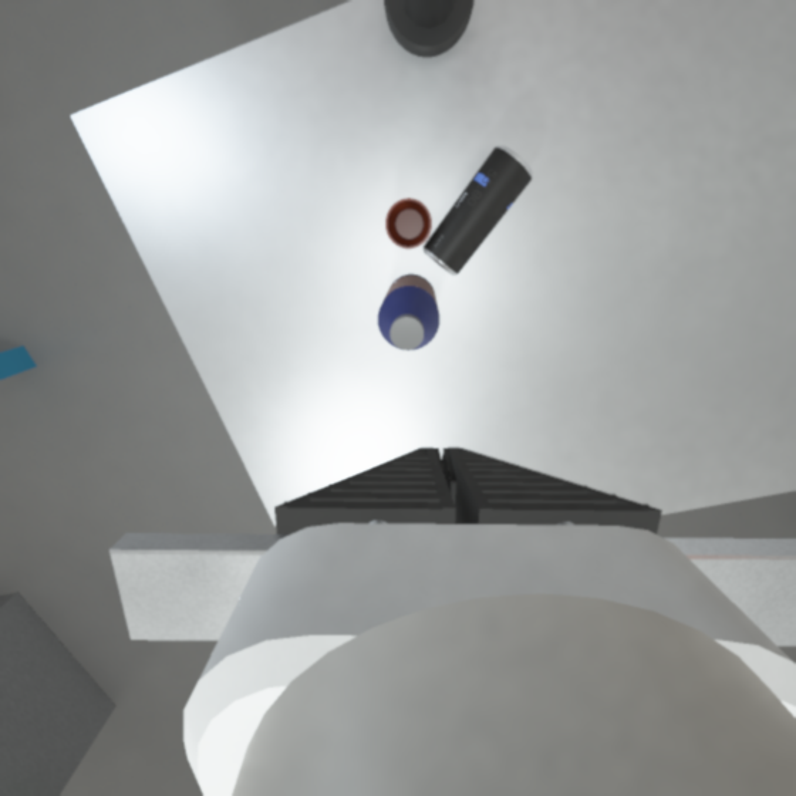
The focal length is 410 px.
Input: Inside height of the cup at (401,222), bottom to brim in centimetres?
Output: 4.0
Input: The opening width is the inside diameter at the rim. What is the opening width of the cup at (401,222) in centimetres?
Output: 4.8
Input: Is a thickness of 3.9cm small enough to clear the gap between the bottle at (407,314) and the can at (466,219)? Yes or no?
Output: no
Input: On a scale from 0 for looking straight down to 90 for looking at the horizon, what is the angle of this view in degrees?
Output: 23
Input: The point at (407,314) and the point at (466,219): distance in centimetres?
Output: 15.7
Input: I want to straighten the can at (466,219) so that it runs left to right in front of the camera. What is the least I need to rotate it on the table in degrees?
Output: 53
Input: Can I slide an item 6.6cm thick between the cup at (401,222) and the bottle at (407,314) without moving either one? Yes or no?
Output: no
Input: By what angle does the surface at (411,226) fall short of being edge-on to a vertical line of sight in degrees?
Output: 89
